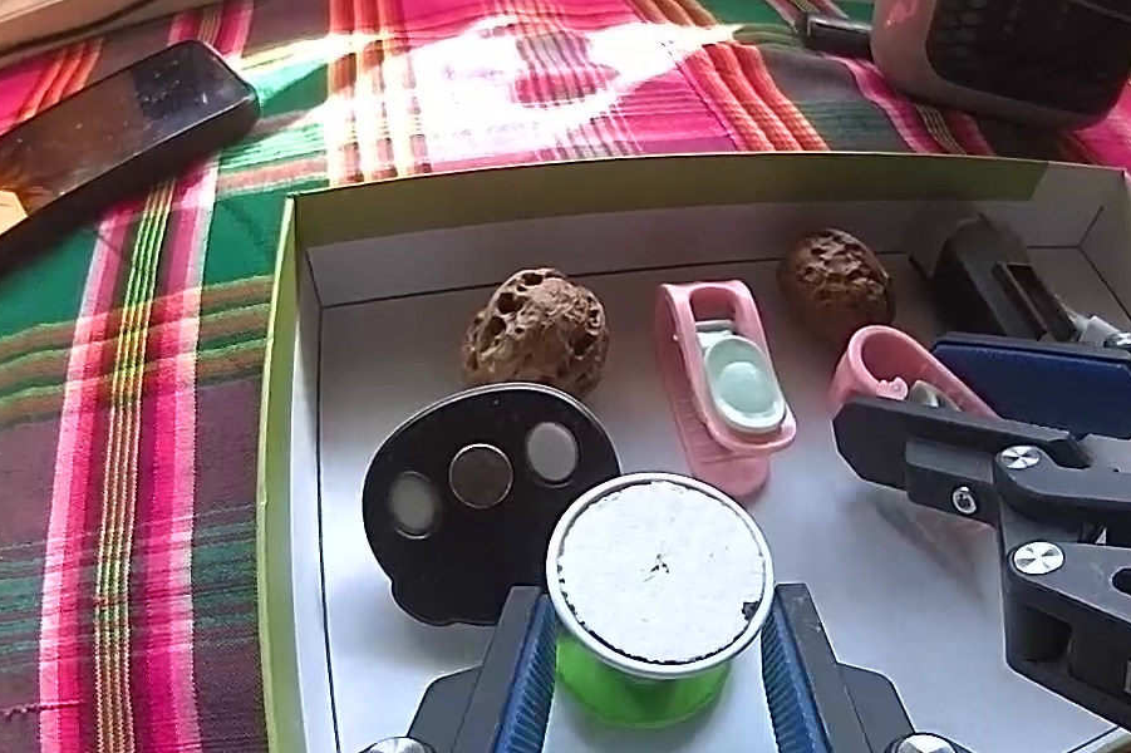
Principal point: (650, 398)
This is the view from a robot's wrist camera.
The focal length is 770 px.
Q: so where's the pink clip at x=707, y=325 relative to the camera? x, y, z please, in centimeters, axes x right, y down, z forward.
A: (1.1, -1.8, 16.2)
Q: Estimate the offset from the camera to the phone in centimeters, expressed along x right, y down, z forward.
A: (-16.1, -9.5, 19.8)
